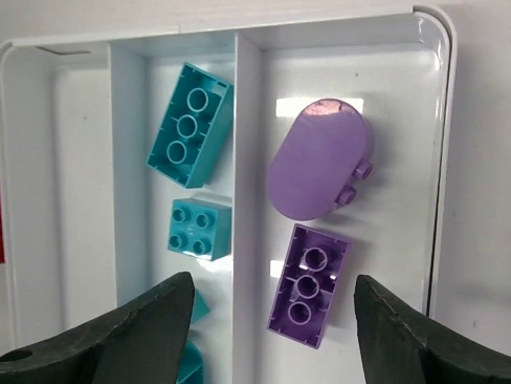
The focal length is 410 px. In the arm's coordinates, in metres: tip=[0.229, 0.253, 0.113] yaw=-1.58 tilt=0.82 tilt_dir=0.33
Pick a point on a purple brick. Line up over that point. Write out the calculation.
Purple brick: pixel (316, 252)
Going straight down, the gripper lands at: (328, 252)
Gap right in the image ≈ -0.007 m
Gap up in the image ≈ -0.001 m
Image right, in the arm's axes = (cos(yaw), sin(yaw)) = (cos(-1.58), sin(-1.58)) = (-0.009, -1.000)
Image up, in the arm's axes = (-sin(yaw), cos(yaw)) = (1.000, -0.009)
Move = gap right · image right + gap up · image up = -0.007 · (-0.009, -1.000) + (-0.001) · (1.000, -0.009) = (-0.001, 0.007) m
New position = tip + move = (0.229, 0.253) + (-0.001, 0.007) = (0.228, 0.260) m
Length of the move = √((-0.001)² + 0.007²) = 0.007 m
Already lined up (within 0.02 m)? 0.007 < 0.02, so yes
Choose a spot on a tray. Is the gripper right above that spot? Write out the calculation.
Tray: pixel (82, 100)
Going straight down, the gripper lands at: (328, 252)
Gap right in the image ≈ -0.177 m
Gap up in the image ≈ 0.095 m
Image right, in the arm's axes = (cos(yaw), sin(yaw)) = (cos(-1.58), sin(-1.58)) = (-0.009, -1.000)
Image up, in the arm's axes = (-sin(yaw), cos(yaw)) = (1.000, -0.009)
Move = gap right · image right + gap up · image up = -0.177 · (-0.009, -1.000) + 0.095 · (1.000, -0.009) = (0.097, 0.176) m
New position = tip + move = (0.229, 0.253) + (0.097, 0.176) = (0.326, 0.429) m
Length of the move = √(0.097² + 0.176²) = 0.201 m
Lined up (within 0.02 m)? 0.201 ≥ 0.02, so no
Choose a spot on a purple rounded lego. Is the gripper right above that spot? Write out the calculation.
Purple rounded lego: pixel (324, 152)
Going straight down, the gripper lands at: (328, 252)
Gap right in the image ≈ 0.002 m
Gap up in the image ≈ 0.052 m
Image right, in the arm's axes = (cos(yaw), sin(yaw)) = (cos(-1.58), sin(-1.58)) = (-0.009, -1.000)
Image up, in the arm's axes = (-sin(yaw), cos(yaw)) = (1.000, -0.009)
Move = gap right · image right + gap up · image up = 0.002 · (-0.009, -1.000) + 0.052 · (1.000, -0.009) = (0.052, -0.002) m
New position = tip + move = (0.229, 0.253) + (0.052, -0.002) = (0.281, 0.251) m
Length of the move = √(0.052² + (-0.002)²) = 0.052 m
Lined up (within 0.02 m)? 0.052 ≥ 0.02, so no
